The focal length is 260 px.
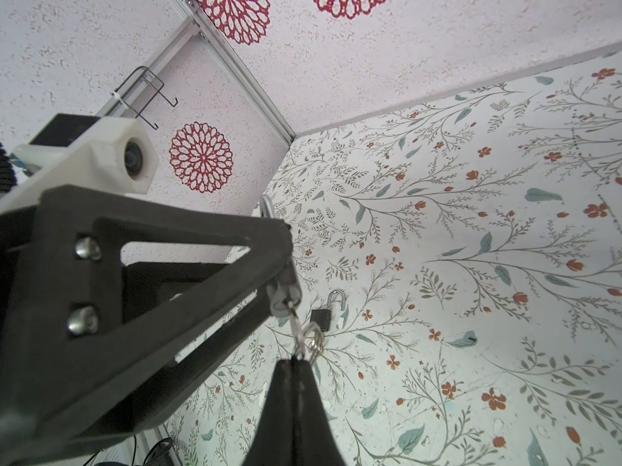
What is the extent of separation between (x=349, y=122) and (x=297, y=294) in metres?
0.632

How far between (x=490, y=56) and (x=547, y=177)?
0.262 meters

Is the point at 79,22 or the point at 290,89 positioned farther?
the point at 290,89

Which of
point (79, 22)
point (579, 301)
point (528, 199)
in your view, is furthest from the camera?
point (79, 22)

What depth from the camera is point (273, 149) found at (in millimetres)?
828

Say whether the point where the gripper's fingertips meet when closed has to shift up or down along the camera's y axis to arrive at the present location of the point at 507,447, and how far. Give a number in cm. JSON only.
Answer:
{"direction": "down", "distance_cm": 11.6}

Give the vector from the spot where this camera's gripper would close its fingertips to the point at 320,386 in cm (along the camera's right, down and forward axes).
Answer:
(1.9, 13.7, 24.8)

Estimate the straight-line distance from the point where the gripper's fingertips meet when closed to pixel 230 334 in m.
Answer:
0.033

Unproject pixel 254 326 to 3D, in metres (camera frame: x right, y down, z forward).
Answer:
(-0.026, 0.039, 0.116)

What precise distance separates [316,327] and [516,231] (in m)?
0.266

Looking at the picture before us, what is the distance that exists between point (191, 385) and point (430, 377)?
0.259 meters

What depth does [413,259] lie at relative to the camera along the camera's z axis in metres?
0.362

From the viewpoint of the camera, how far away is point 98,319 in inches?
2.69

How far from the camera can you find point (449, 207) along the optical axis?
0.371m

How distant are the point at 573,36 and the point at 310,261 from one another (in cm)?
49.8

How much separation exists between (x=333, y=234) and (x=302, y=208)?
12.6 centimetres

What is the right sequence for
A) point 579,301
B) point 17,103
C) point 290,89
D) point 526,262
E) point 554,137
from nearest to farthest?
point 579,301
point 526,262
point 554,137
point 17,103
point 290,89

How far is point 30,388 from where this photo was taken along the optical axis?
5.2 cm

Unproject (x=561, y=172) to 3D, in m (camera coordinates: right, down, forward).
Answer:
(0.283, -0.065, 0.314)

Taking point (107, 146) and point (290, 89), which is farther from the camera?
point (290, 89)

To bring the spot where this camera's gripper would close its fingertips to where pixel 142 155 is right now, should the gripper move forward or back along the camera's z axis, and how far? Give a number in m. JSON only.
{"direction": "forward", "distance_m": 0.050}

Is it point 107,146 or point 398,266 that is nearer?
point 107,146

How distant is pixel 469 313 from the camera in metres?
0.293

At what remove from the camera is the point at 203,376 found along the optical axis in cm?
10.8

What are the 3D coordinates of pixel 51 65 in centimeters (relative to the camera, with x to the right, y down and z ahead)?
(-48.7, -29.3, 44.8)

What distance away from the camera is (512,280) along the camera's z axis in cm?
28.6

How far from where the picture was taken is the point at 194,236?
0.299 ft
